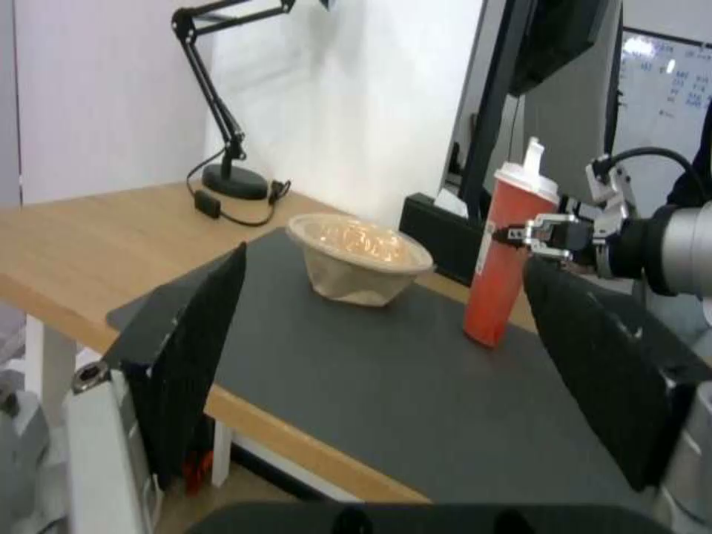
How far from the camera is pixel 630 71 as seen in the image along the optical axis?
229.0 cm

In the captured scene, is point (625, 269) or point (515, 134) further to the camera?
point (515, 134)

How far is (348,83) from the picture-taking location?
0.912 m

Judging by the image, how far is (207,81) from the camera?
796 mm

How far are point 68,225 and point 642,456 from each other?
62.1 cm

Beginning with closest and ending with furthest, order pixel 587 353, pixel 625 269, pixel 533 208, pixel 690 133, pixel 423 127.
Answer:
pixel 587 353, pixel 625 269, pixel 533 208, pixel 423 127, pixel 690 133

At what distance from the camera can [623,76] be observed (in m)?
2.312

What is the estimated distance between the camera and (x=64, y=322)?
37.7 centimetres

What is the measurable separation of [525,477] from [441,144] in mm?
649

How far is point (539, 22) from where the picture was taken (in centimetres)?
90.6

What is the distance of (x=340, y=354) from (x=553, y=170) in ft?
6.083

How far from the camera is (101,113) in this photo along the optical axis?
889 mm

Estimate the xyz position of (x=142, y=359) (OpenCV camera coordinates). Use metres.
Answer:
(-0.044, 0.015, 0.075)

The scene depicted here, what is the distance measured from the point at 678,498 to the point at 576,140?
1.974 meters

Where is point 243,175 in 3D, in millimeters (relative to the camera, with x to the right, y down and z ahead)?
(-260, -158, 847)

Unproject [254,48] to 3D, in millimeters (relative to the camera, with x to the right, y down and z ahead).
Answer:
(-267, -435, 967)

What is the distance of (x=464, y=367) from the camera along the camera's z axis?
1.541 feet

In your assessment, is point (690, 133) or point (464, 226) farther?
point (690, 133)

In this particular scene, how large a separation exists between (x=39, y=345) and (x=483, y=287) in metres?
0.550

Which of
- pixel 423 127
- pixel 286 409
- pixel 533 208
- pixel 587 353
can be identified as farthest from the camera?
pixel 423 127

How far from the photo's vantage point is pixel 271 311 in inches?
17.97

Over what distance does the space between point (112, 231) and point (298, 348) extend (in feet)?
1.051

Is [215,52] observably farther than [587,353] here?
Yes
